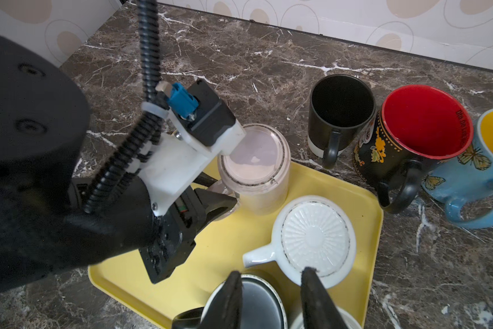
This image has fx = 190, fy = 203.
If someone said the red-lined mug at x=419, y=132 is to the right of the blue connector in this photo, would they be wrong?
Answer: no
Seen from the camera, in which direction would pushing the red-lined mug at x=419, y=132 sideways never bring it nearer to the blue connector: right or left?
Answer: right
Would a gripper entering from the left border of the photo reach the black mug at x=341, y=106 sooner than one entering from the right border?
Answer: no
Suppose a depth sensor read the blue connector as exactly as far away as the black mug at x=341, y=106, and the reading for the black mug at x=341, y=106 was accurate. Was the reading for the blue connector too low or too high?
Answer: too high
